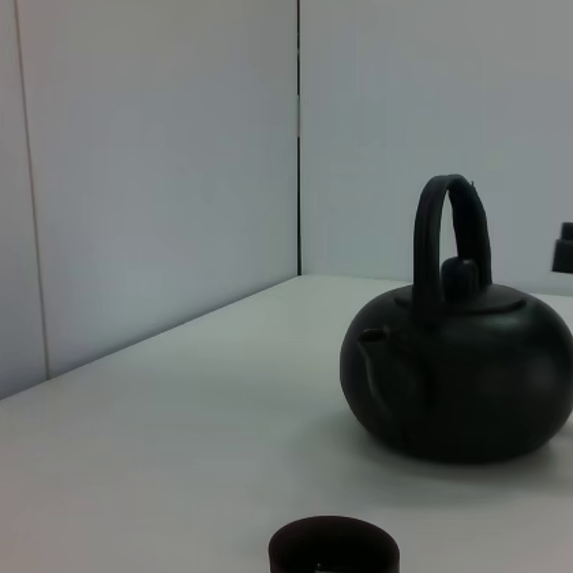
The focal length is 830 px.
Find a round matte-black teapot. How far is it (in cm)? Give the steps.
Location: (459, 366)
Edge pixels: (349, 404), (517, 291)
Size in the image = sqrt((517 - 349)^2 + (404 - 291)^2) = 202 px
Real size ≈ 11.4 cm
Distance = focal length * real size / size in the image = 830 * 11.4 / 202 = 46.8 cm
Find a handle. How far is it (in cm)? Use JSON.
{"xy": [468, 213], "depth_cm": 49.8}
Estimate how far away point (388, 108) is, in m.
0.881
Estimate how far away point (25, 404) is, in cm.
58.8
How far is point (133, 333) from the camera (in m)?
0.729
